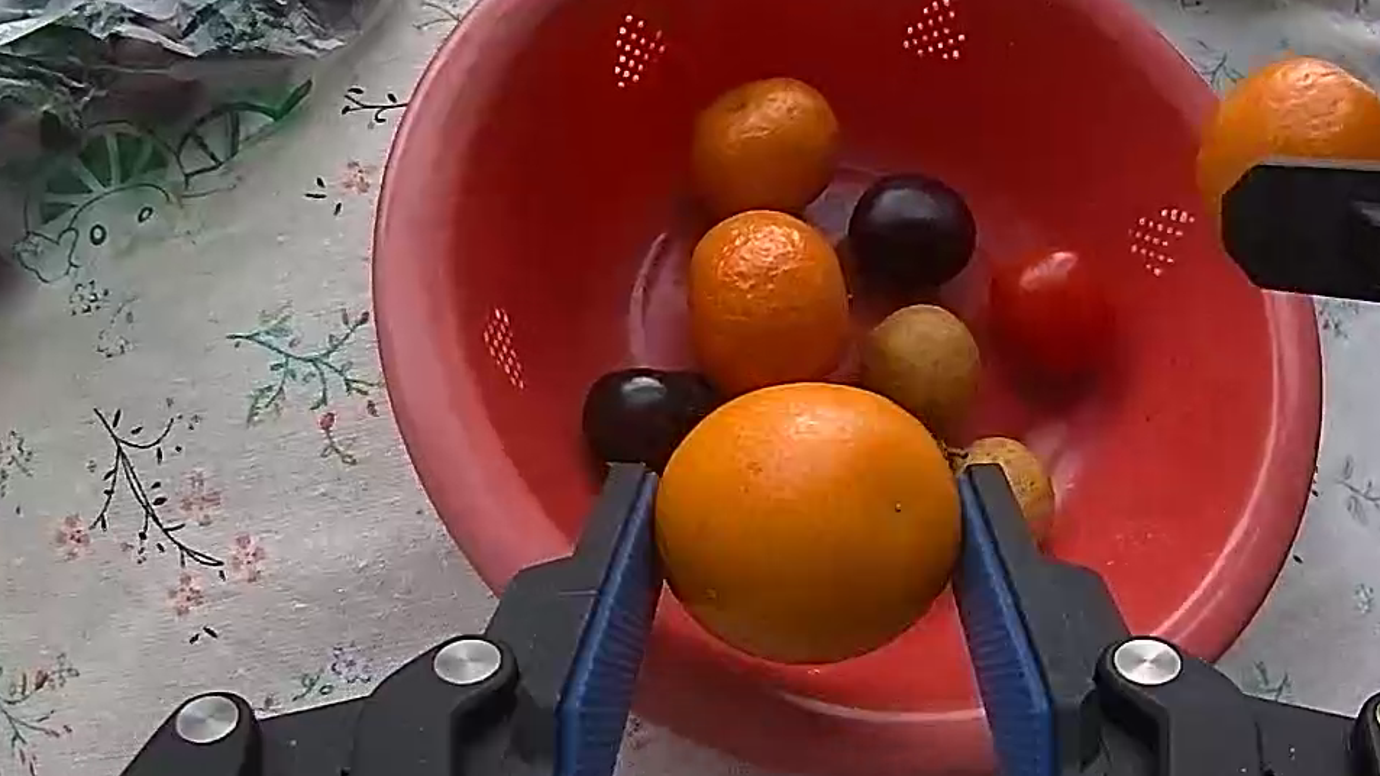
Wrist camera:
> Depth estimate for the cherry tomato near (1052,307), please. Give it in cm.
roughly 20.4cm
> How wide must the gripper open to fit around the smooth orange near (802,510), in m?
roughly 0.038m
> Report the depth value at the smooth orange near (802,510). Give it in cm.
roughly 9.9cm
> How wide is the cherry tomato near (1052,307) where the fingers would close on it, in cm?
roughly 2.9cm
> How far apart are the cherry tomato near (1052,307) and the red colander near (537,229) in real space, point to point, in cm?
roughly 11.7cm
